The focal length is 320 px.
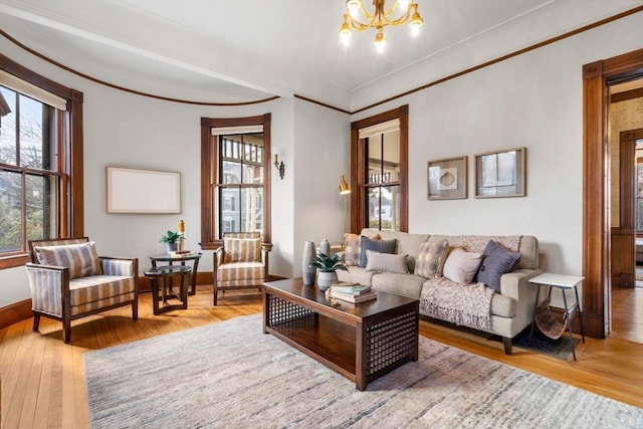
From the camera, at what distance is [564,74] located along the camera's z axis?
309 centimetres

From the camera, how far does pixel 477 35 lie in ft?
12.0

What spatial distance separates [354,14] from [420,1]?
2.21ft

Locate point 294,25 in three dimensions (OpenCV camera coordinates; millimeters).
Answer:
(-294, -2089, 3502)

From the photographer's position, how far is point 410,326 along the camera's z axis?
2412 millimetres

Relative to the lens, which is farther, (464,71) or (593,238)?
(464,71)

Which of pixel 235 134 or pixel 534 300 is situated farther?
pixel 235 134

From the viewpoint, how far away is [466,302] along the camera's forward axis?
2.75m

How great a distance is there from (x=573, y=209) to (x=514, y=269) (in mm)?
832

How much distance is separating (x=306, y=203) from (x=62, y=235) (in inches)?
124

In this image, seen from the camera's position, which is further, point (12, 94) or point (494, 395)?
point (12, 94)

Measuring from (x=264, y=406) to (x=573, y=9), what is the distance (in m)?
4.28

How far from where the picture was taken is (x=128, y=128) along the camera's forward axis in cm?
453

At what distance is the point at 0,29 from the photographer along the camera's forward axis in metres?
3.11

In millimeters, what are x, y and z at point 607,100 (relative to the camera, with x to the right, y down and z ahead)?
(2634, -1046, 2918)

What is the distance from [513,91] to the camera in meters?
3.43

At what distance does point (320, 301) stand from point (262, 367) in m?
0.64

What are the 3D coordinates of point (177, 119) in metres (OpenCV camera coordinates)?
(-2.26, -1.50, 4.96)

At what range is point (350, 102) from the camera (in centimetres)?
531

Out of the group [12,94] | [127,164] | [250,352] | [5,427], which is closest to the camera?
[5,427]

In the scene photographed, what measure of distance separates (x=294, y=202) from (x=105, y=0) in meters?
2.99

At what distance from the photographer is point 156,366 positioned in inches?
92.7

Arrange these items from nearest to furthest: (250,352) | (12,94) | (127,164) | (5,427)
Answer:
(5,427) → (250,352) → (12,94) → (127,164)
